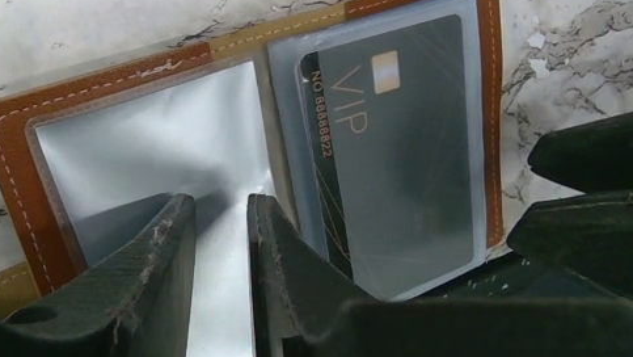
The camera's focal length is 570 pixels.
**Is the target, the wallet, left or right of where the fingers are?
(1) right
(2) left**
(1) right

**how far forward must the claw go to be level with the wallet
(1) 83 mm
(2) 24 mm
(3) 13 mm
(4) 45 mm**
(2) 24 mm

